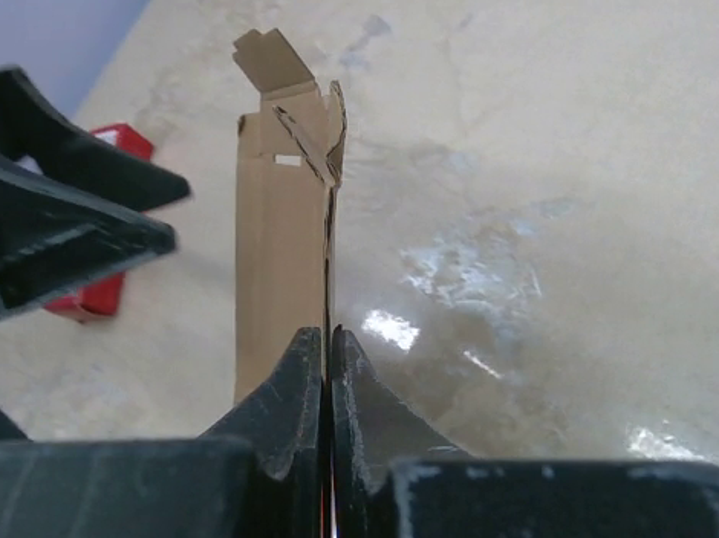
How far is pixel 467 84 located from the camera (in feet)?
1.498

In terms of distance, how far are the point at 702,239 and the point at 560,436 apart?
0.136m

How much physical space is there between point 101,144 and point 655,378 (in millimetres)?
330

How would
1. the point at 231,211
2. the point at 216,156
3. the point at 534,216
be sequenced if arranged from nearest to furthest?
the point at 534,216 → the point at 231,211 → the point at 216,156

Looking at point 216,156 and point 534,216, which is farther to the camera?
point 216,156

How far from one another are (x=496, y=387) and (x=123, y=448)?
342 millimetres

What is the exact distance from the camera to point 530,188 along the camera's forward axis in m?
0.400

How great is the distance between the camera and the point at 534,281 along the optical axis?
14.70 inches

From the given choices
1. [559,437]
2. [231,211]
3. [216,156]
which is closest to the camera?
[559,437]

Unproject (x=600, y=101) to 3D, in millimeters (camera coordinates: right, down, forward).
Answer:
(160, -111, 404)

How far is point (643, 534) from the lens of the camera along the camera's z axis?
0.104 ft

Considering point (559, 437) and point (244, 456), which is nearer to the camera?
point (244, 456)

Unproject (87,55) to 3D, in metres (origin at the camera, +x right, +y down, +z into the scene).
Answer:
(-0.330, -0.259, 0.713)

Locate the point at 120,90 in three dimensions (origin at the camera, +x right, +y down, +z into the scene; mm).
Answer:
(-270, -201, 664)

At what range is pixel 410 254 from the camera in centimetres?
41.9

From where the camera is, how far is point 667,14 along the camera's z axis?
0.409 metres

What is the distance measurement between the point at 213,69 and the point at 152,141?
0.314 feet

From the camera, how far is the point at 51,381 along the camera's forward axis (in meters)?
0.522

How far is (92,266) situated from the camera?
26.5cm

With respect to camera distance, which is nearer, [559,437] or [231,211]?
[559,437]

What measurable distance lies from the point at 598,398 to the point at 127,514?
33.8 cm

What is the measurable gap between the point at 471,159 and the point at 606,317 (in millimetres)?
146

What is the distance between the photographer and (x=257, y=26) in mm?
600
